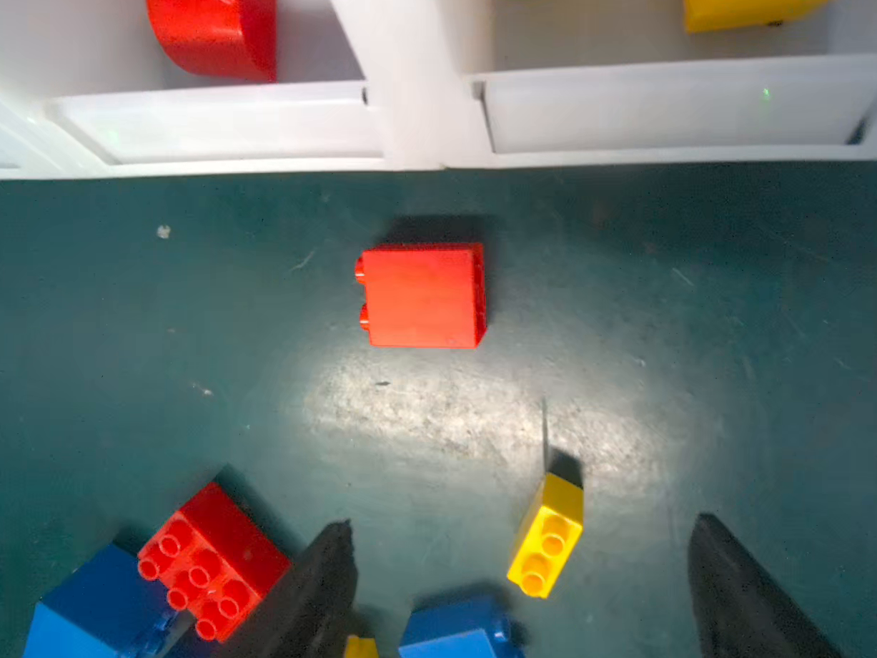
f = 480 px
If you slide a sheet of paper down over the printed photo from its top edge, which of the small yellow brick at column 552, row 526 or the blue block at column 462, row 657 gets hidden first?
the small yellow brick
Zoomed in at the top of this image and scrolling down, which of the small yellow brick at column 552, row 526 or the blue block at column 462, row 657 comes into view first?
the small yellow brick
